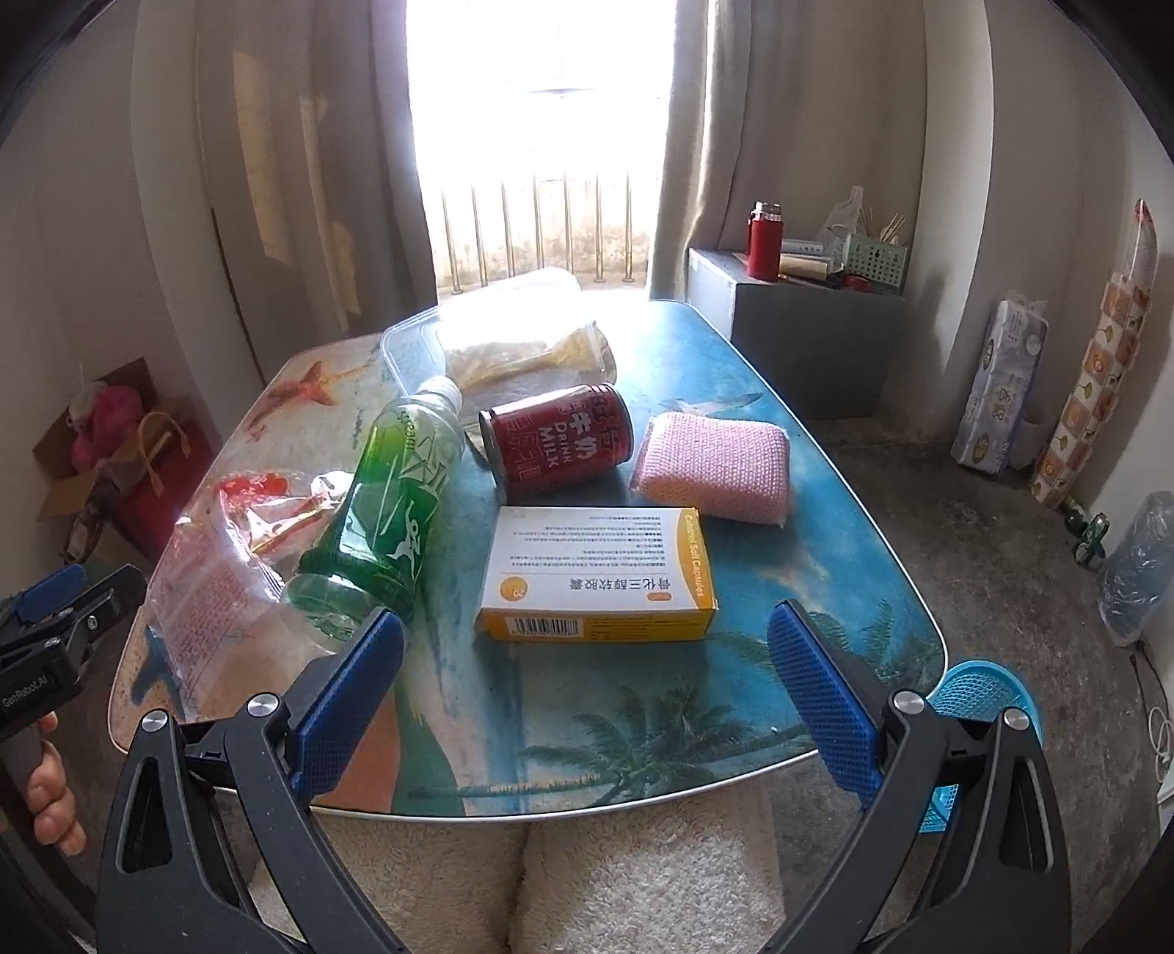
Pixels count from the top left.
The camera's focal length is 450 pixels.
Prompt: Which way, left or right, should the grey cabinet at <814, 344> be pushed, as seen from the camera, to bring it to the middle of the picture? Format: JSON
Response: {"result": "left"}

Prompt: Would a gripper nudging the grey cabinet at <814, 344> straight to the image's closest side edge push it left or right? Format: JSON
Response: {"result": "right"}

